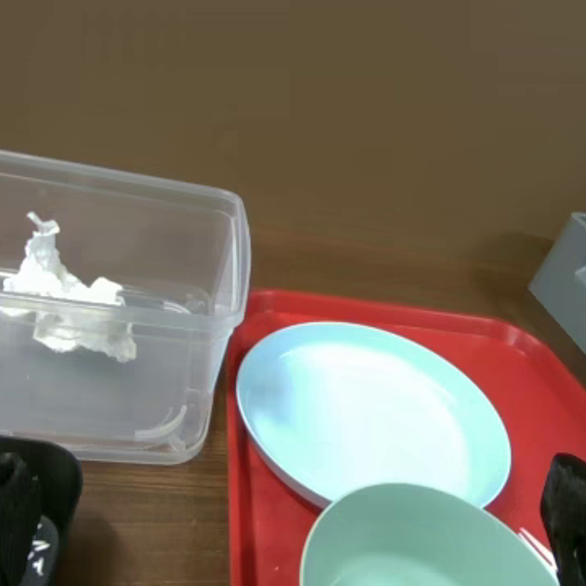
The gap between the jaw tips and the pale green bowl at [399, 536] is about 20 centimetres.
